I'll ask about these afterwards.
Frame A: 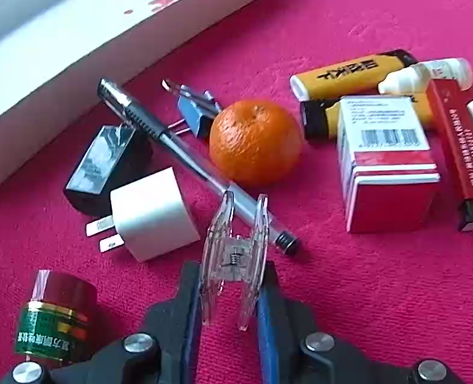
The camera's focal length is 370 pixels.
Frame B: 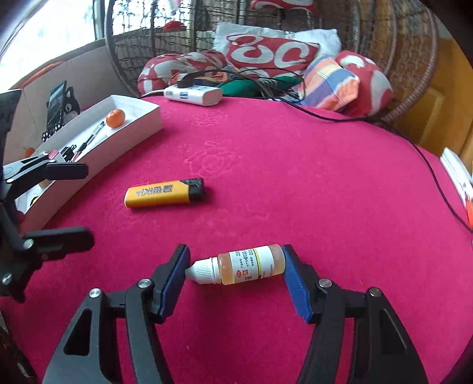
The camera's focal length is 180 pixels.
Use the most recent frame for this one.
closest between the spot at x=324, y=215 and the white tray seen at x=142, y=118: spot at x=324, y=215
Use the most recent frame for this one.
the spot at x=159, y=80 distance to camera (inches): 15.2
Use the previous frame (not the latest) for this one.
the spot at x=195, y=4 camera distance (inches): 9.7
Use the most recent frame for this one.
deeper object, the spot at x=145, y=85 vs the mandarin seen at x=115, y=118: spot at x=145, y=85
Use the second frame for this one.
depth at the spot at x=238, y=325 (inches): 3.8
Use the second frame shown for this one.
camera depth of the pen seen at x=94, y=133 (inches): 10.6
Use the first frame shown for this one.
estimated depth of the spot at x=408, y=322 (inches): 4.8
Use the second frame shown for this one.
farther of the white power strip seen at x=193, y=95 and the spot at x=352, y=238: white power strip seen at x=193, y=95
